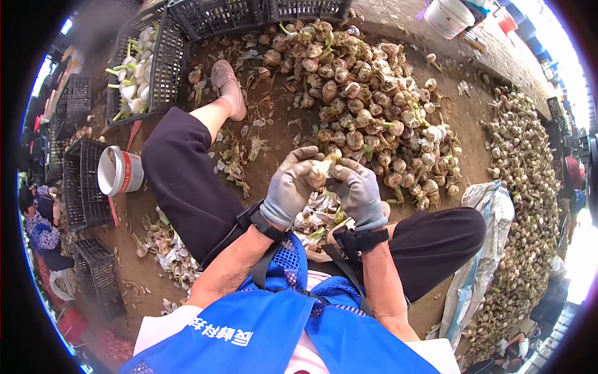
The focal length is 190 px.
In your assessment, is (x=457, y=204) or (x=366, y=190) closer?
(x=366, y=190)

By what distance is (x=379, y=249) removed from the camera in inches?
12.03

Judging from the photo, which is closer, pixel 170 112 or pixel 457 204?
pixel 170 112

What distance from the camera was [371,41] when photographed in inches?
24.89

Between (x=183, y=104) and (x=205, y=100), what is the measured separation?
0.330ft

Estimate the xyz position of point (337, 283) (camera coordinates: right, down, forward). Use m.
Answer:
(0.042, 0.168, 0.293)

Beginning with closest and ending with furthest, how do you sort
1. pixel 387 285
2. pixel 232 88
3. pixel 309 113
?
1. pixel 387 285
2. pixel 232 88
3. pixel 309 113

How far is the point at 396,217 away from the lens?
654 mm

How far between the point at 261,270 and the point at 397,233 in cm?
31.5

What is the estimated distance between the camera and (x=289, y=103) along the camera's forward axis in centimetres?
62.7

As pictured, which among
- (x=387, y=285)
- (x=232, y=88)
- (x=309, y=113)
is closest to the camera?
(x=387, y=285)

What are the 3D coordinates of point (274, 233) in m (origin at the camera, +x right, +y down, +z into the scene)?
(-0.069, 0.088, 0.336)

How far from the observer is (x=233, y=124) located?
638mm

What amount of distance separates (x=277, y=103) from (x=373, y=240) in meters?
0.55

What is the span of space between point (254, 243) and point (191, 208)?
123 millimetres

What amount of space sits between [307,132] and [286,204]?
1.288 feet

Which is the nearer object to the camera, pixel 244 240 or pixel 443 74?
pixel 244 240

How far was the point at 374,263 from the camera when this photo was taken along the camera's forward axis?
305 mm

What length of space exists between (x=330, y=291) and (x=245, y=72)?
709mm

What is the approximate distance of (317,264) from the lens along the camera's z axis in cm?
41.7

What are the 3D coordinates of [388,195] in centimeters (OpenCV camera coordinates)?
(27.4, 3.9, 65.6)

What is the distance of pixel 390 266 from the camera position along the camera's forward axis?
0.30m

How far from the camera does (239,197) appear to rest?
62.7 centimetres
